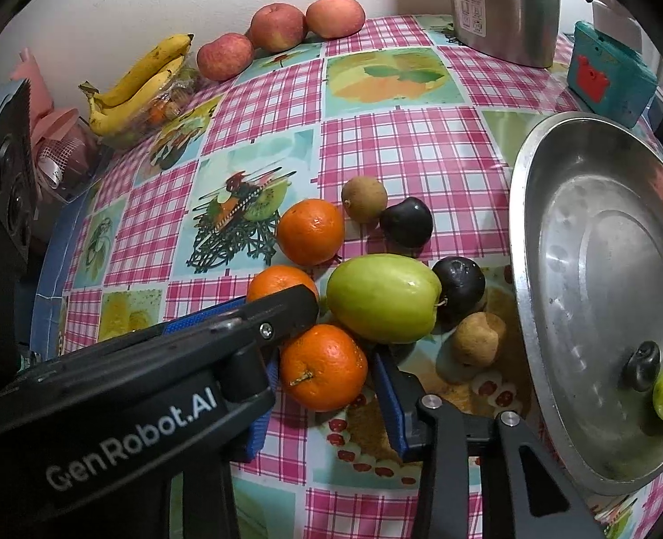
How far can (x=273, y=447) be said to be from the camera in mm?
126

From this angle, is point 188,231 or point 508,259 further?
point 188,231

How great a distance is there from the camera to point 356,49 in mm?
233

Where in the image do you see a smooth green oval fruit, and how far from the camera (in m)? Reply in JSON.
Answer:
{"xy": [384, 298], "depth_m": 0.105}

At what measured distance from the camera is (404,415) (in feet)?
0.232

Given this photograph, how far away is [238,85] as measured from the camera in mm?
271

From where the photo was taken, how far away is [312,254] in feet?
0.448

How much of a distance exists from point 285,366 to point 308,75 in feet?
0.885

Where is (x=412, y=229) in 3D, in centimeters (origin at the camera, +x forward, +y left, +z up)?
(13.0, -4.0, 2.0)

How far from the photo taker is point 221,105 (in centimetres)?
25.8

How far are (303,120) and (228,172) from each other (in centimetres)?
7.7

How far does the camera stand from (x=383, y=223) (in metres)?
0.136

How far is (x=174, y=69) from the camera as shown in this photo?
26.6 cm

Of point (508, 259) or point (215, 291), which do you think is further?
point (215, 291)

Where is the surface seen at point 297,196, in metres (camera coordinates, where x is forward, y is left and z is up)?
(0.177, 0.022, 0.049)

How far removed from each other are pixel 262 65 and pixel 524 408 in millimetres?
432

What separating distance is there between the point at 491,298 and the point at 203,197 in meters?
0.224

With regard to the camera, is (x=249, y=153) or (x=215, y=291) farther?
(x=249, y=153)
